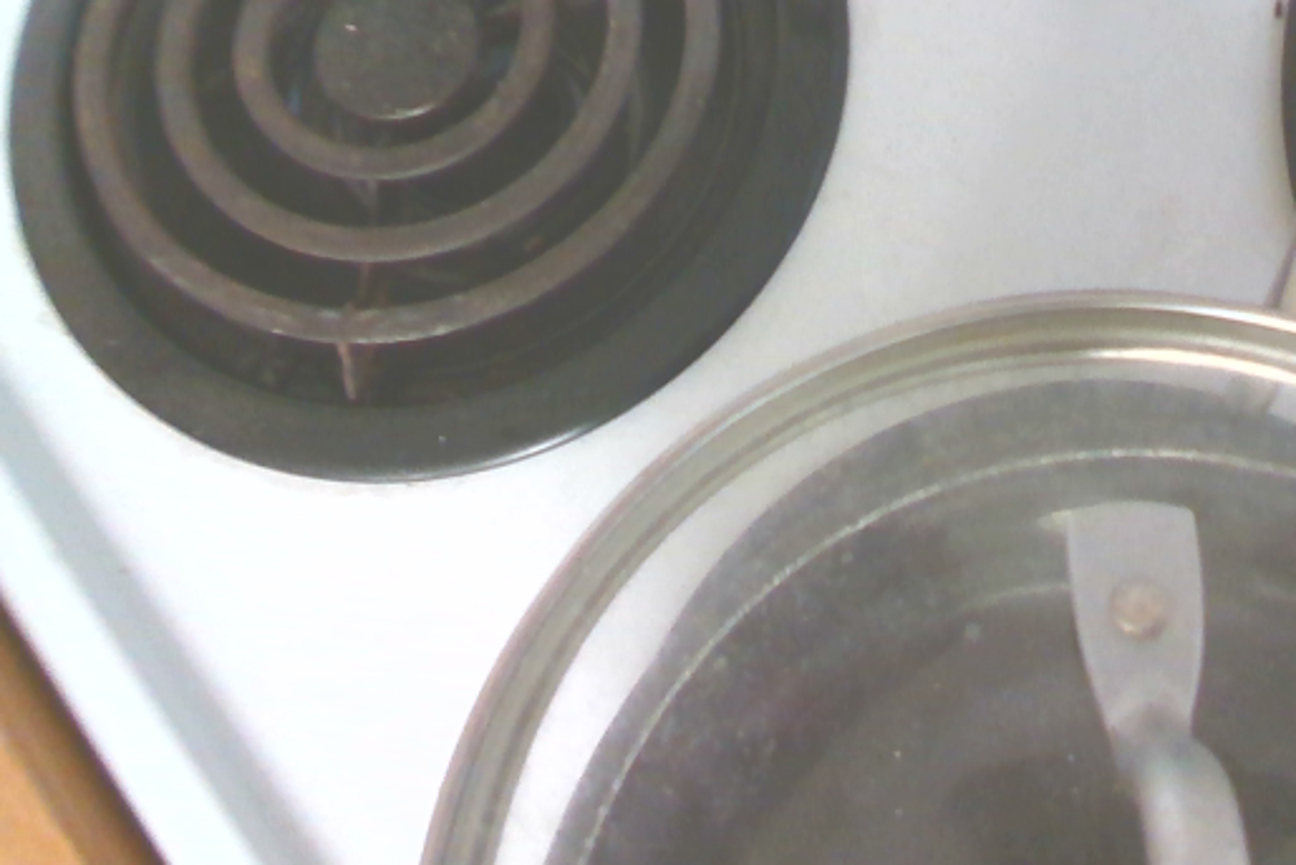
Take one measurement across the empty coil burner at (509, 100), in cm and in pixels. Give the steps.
Real span ≈ 18.1 cm
Edges: (16, 100), (840, 100)
Span in pixels = 840 - 16 = 824 px
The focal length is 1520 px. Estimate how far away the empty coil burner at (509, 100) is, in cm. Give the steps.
Distance from the camera = focal length · real span / span in pixels = 1520 · 18.1 / 824 = 33.4 cm
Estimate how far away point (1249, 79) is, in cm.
32.2
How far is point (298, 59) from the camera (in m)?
0.334
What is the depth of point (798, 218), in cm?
31.9
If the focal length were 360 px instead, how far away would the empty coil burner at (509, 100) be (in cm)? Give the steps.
Distance from the camera = focal length · real span / span in pixels = 360 · 18.1 / 824 = 7.9 cm
